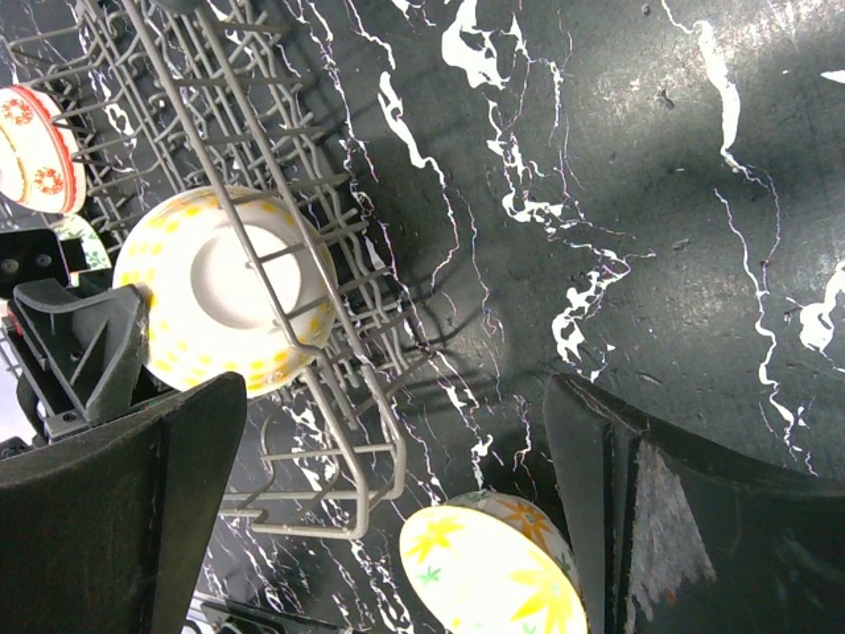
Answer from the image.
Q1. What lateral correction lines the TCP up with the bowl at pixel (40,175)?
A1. Left: 30.1 cm.

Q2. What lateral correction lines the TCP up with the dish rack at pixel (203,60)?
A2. Left: 12.9 cm.

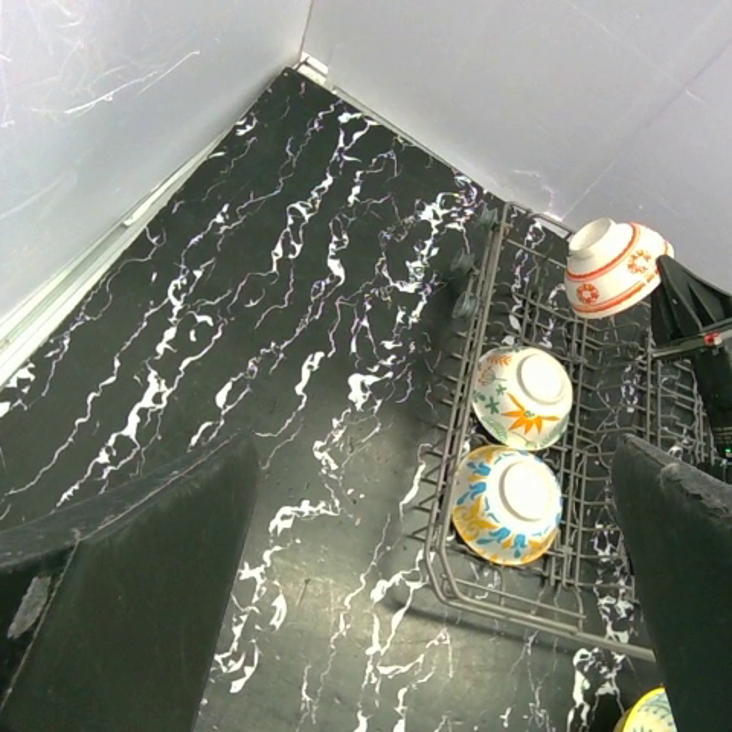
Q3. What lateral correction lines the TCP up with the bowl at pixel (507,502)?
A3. Right: 6.1 cm.

